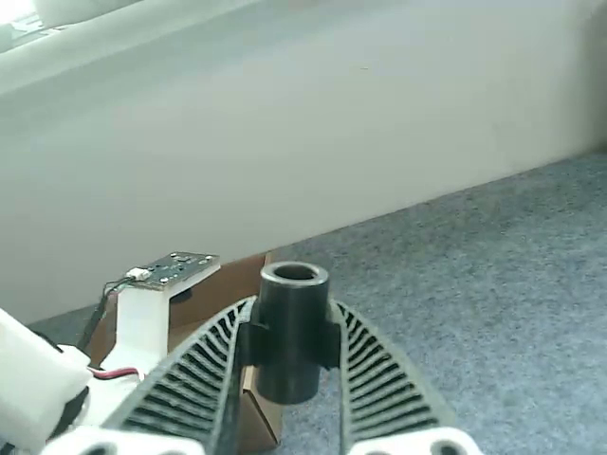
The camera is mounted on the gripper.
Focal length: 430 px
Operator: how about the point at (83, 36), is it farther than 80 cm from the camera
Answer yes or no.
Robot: no
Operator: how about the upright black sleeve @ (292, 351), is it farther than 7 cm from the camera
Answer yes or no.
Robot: yes
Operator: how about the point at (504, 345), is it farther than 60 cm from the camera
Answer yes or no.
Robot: no
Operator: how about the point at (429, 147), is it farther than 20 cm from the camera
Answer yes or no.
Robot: yes
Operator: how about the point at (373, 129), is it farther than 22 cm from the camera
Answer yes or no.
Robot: yes
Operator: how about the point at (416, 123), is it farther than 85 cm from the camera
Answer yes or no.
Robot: no
